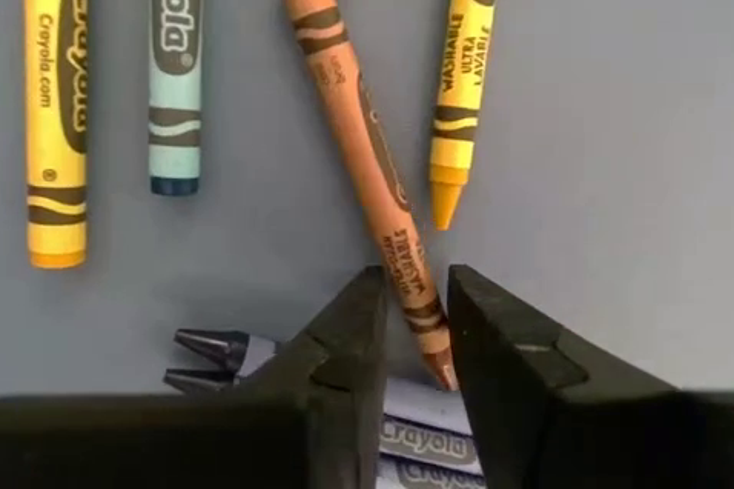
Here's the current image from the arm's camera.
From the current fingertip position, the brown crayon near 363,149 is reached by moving 1.0 centimeters left, 3.5 centimeters up and 0.7 centimeters back.
